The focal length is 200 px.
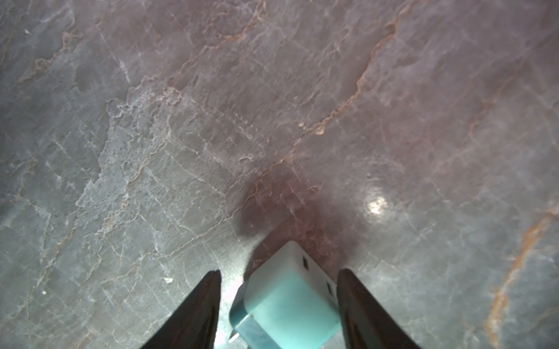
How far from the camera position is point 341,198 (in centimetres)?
10.9

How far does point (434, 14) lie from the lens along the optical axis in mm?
93

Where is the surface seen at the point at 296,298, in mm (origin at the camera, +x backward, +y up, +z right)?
(-86, -52, 9)

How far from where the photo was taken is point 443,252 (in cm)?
10.7

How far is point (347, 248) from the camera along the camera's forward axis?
0.11 m

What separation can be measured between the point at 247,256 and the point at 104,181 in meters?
0.10

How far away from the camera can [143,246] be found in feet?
0.41

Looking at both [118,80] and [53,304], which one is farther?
[53,304]

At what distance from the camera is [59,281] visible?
135mm

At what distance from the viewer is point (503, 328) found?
109 millimetres

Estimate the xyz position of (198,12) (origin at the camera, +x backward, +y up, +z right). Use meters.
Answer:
(-0.103, 0.078, -0.041)

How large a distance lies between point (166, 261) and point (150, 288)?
0.074 ft

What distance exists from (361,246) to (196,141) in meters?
0.11

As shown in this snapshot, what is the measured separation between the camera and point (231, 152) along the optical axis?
0.365ft

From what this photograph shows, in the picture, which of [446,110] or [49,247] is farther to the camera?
[49,247]

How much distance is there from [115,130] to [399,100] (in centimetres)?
15.9

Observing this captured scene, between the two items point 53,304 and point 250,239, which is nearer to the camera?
point 250,239

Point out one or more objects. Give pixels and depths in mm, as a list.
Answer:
- teal plug [287, 304]: 86 mm
